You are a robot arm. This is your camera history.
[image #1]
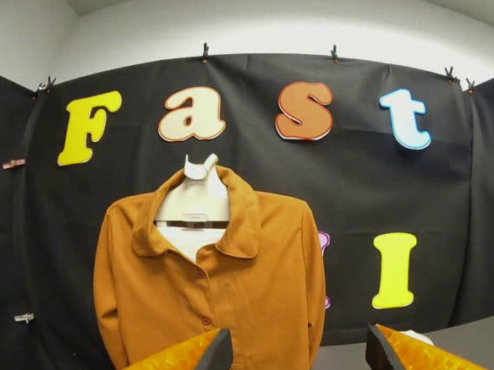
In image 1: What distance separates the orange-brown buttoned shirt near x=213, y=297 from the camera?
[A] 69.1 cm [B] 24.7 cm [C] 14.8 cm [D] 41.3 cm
[D]
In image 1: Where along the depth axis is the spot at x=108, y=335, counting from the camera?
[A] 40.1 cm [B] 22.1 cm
[A]
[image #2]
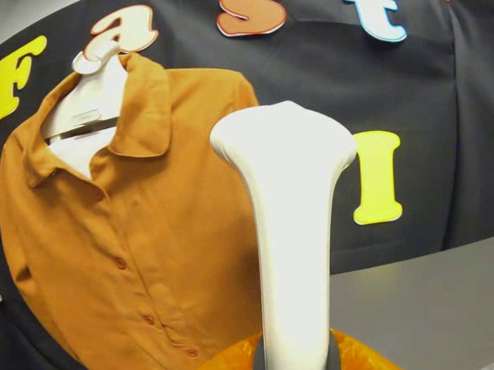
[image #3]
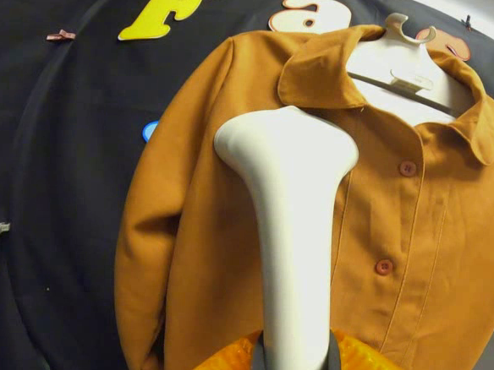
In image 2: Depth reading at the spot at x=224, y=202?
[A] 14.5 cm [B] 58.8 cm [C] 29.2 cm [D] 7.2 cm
[C]
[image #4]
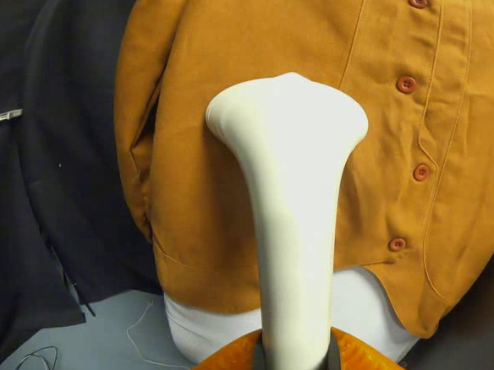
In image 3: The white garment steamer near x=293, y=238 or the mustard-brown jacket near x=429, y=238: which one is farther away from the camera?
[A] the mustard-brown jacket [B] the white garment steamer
[A]
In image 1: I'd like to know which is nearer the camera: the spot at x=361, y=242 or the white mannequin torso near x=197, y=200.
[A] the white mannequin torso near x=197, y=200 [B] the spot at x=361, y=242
[A]
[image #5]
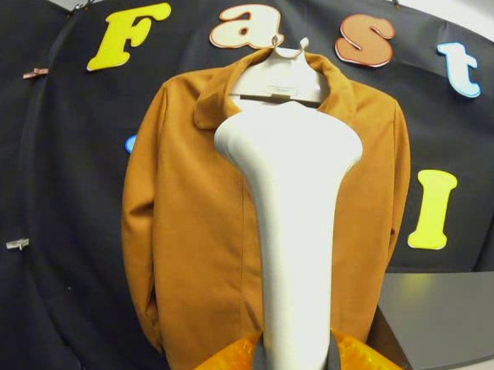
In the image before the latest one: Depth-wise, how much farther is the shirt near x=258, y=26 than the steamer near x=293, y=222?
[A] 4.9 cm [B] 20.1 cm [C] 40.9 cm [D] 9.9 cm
[A]
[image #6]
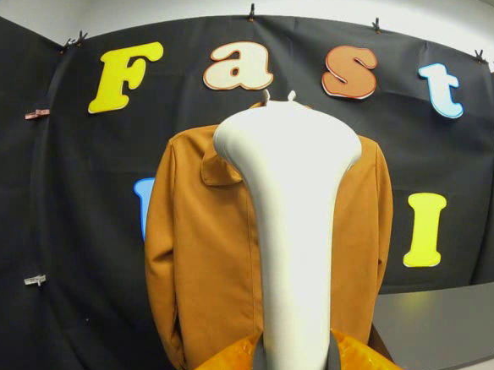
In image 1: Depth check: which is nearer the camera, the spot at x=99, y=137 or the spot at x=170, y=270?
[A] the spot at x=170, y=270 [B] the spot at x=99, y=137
[A]
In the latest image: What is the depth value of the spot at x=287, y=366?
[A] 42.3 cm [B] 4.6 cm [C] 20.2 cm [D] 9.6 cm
[D]
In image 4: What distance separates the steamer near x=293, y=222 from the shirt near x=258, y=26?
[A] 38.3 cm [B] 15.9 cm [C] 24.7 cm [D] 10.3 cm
[B]
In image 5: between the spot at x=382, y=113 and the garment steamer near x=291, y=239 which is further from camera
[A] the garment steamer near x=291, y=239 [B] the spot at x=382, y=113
[B]
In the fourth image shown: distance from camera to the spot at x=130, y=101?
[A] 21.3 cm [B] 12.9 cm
[A]
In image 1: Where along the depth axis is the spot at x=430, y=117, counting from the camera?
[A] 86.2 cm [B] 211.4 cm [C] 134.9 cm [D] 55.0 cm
[A]
